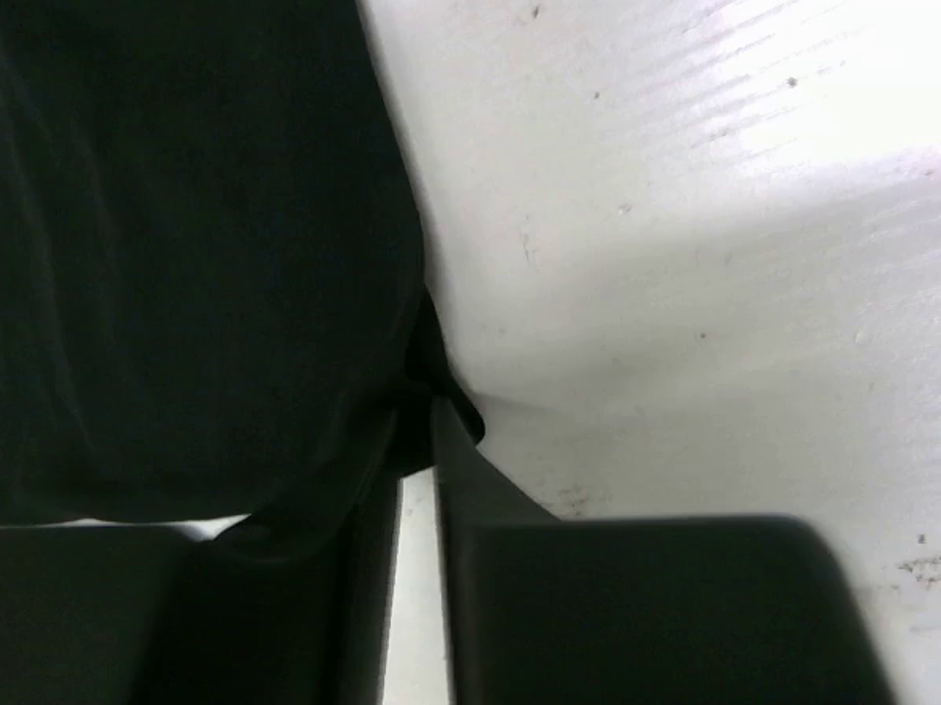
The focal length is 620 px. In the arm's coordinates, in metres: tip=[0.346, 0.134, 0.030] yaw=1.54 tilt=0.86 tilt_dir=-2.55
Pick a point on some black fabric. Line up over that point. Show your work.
Black fabric: at (176, 297)
Where the gripper would land: (432, 404)
Offset right in the image ~ -0.093 m
Offset up in the image ~ 0.021 m
Image right, in the arm's axes = (cos(yaw), sin(yaw)) = (cos(1.54), sin(1.54)) = (0.031, 1.000)
Image up, in the arm's axes = (-sin(yaw), cos(yaw)) = (-1.000, 0.031)
Move = offset right * image right + offset up * image up = -0.093 * (0.031, 1.000) + 0.021 * (-1.000, 0.031) = (-0.024, -0.092) m
Goal = tip + move = (0.346, 0.134) + (-0.024, -0.092) = (0.322, 0.042) m
Distance to move = sqrt((-0.024)**2 + (-0.092)**2) = 0.095 m
Already lined up (within 0.02 m)? 0.095 >= 0.02, so no
